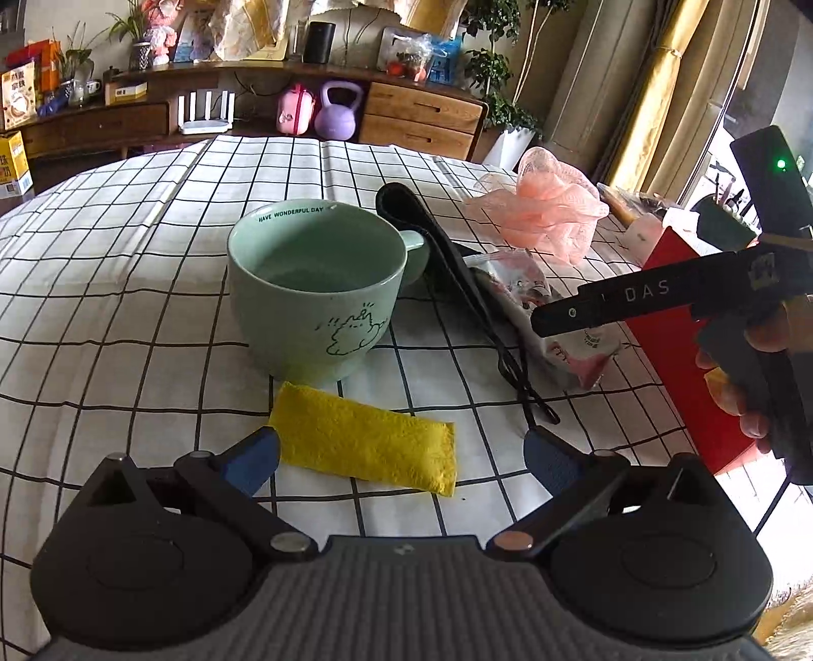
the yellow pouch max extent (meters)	0.092
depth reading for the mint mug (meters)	0.218
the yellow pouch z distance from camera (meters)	0.169
